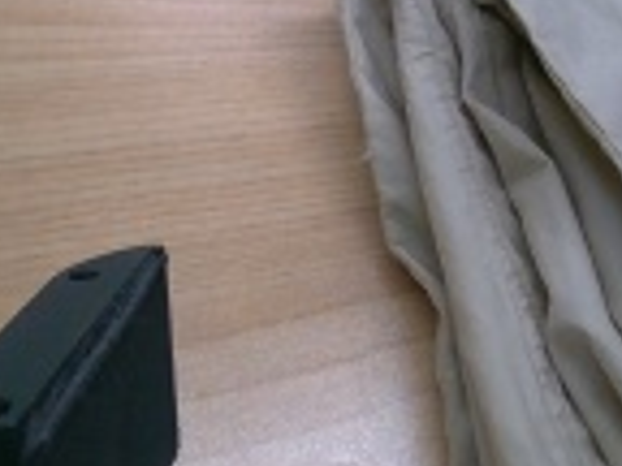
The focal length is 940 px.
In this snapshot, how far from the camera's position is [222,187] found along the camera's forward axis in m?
0.196

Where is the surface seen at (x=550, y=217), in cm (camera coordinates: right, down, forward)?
(4.3, -0.3, 16.5)

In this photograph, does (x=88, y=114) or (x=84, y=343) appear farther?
(x=88, y=114)

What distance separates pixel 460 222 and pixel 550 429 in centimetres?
4.1

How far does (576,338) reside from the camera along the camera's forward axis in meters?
0.152

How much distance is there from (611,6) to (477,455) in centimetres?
9.1

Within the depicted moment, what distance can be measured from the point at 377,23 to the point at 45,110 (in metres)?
0.073

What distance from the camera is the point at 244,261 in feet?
0.608

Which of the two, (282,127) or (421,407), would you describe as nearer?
(421,407)

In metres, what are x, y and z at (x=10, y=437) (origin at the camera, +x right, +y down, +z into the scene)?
(-0.021, 0.014, 0.068)

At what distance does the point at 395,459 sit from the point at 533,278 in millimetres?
41

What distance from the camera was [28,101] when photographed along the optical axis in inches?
8.08

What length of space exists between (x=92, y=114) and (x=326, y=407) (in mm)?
83

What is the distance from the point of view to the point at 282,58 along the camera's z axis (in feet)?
0.717

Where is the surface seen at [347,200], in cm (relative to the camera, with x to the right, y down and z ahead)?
(0.8, -0.7, 19.6)

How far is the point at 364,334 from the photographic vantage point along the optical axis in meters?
0.178

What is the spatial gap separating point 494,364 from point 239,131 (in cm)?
8.4

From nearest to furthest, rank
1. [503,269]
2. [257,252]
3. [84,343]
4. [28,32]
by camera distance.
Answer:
[84,343], [503,269], [257,252], [28,32]

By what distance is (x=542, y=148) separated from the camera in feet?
0.585

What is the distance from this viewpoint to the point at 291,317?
0.586ft

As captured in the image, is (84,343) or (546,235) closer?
(84,343)

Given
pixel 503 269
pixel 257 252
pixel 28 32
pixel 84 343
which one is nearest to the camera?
pixel 84 343

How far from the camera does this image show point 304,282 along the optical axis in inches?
7.23
